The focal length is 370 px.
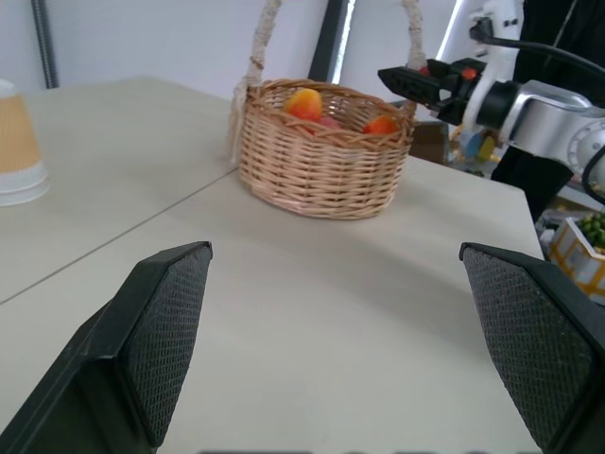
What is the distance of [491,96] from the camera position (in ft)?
1.13

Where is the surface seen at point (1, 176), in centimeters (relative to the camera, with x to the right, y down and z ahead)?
(-25.6, -4.4, 31.3)

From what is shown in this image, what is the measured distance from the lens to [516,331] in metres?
0.08

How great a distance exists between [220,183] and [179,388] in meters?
0.36

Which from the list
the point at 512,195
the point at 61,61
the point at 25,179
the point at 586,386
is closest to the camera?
the point at 586,386

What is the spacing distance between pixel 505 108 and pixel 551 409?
13.48 inches

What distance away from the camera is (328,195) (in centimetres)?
37.7

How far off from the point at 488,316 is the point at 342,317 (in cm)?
19.7

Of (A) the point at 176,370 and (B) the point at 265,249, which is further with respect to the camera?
(B) the point at 265,249

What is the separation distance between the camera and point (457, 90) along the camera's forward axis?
1.186 feet

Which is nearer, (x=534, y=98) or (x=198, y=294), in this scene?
(x=198, y=294)

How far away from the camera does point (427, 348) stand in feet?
0.88

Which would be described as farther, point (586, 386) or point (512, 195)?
point (512, 195)

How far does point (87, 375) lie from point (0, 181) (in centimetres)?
34.7

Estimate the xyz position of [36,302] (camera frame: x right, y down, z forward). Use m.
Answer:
(-0.175, 0.049, 0.243)

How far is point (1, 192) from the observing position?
31.5 cm

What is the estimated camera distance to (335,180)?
0.37 metres

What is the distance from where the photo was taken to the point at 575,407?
2.39 inches

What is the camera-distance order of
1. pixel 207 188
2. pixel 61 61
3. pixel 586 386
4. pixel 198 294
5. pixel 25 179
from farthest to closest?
1. pixel 61 61
2. pixel 207 188
3. pixel 25 179
4. pixel 198 294
5. pixel 586 386

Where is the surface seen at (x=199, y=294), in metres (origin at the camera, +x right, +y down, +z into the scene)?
(-0.026, 0.017, 0.095)

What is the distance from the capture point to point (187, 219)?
352 mm

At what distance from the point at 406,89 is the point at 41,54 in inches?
29.38

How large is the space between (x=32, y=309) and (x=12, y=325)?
1.5 cm
